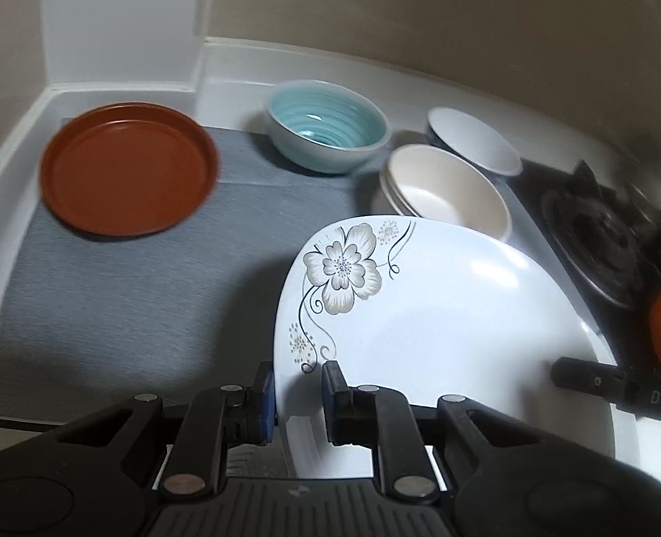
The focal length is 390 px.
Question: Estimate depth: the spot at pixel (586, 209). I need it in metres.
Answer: 0.411

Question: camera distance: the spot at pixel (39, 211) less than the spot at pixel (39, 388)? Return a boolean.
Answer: False

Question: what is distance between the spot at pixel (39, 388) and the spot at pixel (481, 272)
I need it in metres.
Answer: 0.281

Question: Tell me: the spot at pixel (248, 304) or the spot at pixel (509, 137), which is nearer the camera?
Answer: spot at pixel (248, 304)

